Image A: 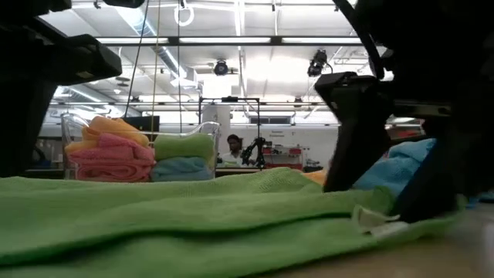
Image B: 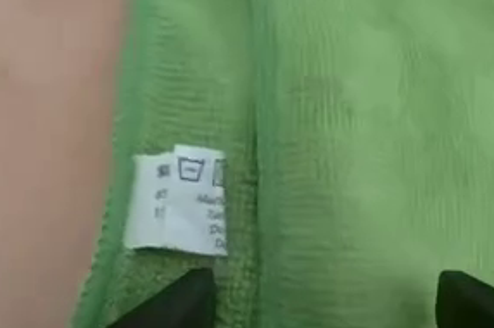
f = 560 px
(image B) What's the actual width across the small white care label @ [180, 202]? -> ~0.018 m.
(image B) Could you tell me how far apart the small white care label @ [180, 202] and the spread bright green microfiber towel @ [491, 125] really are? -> ~0.074 m.
